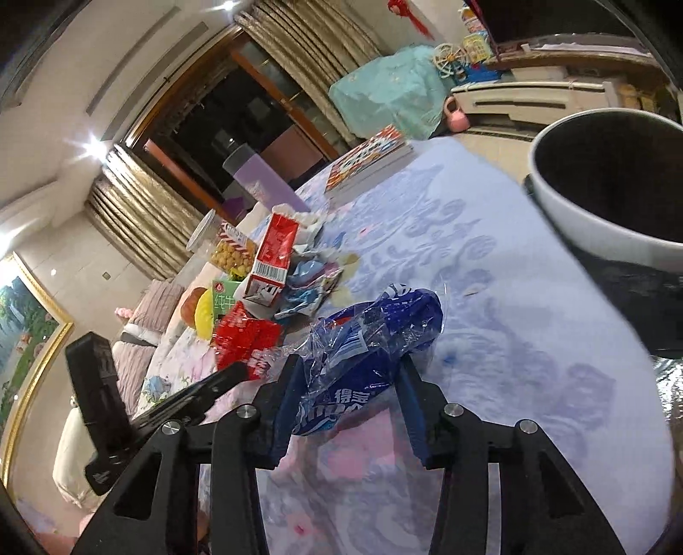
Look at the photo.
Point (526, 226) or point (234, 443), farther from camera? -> point (526, 226)
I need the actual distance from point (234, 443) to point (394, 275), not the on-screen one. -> 17.2cm
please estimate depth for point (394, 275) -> 20.7cm
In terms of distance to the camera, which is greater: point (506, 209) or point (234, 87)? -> point (234, 87)
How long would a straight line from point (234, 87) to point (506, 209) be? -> 357.9cm
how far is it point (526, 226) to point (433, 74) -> 179.2cm
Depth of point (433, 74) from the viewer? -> 120.2cm
